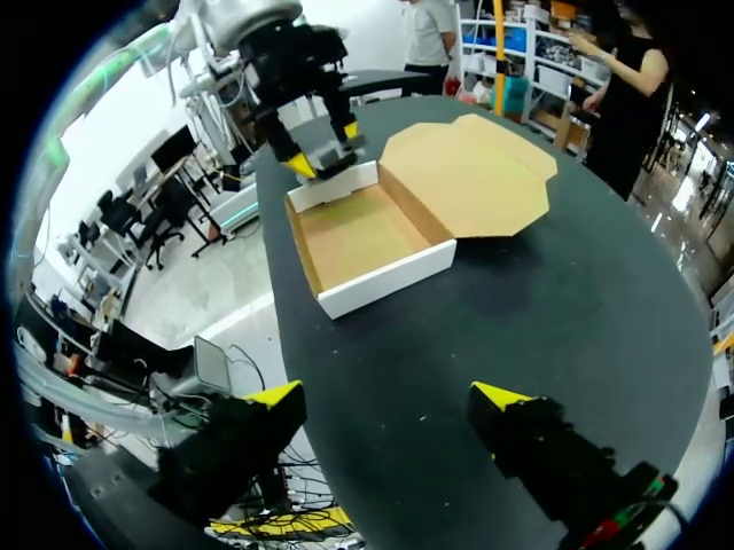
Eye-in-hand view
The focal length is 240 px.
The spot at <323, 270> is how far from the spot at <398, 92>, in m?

3.150 m

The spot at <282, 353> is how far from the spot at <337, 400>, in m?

0.081 m

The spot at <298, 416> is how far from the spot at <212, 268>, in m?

1.823 m

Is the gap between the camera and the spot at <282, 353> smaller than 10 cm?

no

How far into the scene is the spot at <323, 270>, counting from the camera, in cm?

27.7 cm

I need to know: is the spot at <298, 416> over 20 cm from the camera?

no

